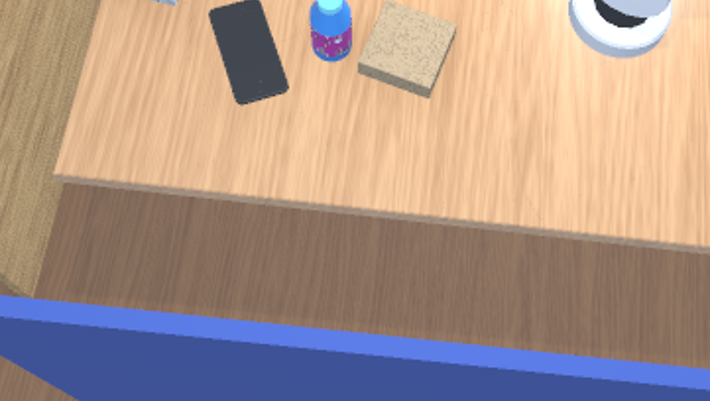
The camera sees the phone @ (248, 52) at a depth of one hundred thirty-one centimetres.
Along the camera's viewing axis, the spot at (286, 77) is one hundred thirty centimetres out.
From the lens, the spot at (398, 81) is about one hundred twenty-eight centimetres away.
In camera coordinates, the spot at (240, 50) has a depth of one hundred thirty-one centimetres.
